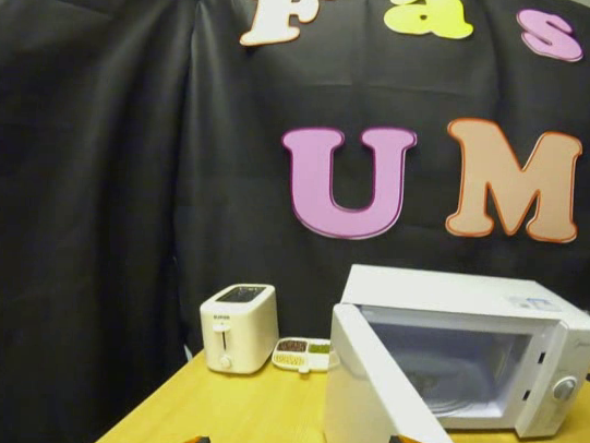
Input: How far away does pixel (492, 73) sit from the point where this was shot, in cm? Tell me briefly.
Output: The camera sees pixel (492, 73) at a depth of 72.4 cm.
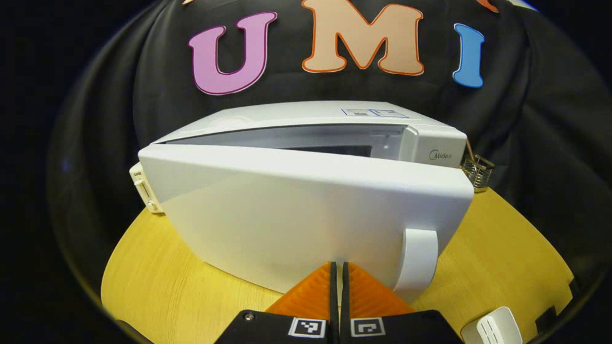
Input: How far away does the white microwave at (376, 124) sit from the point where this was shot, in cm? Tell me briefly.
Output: The camera sees the white microwave at (376, 124) at a depth of 20.4 cm.
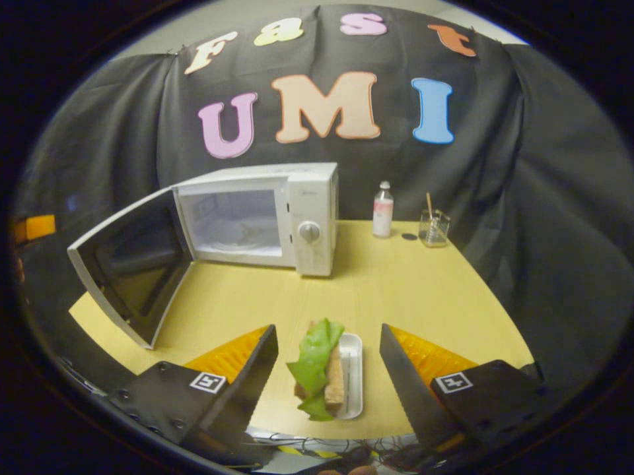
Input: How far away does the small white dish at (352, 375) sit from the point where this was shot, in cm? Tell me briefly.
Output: The camera sees the small white dish at (352, 375) at a depth of 24.7 cm.
